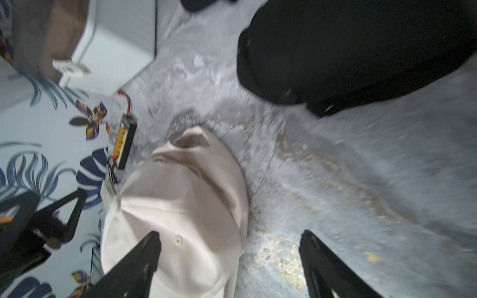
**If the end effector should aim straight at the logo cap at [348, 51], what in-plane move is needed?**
8.2 cm to the right; 9.1 cm up.

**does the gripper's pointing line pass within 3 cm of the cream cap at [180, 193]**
No.

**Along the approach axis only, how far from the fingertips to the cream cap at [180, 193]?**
Approximately 8.5 cm.

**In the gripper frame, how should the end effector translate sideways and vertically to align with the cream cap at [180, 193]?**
5.9 cm to the left; 4.2 cm down.

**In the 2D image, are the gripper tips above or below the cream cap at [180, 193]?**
Below.

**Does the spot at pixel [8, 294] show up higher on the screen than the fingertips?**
No.

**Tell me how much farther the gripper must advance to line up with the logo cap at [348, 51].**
Approximately 7.2 cm.

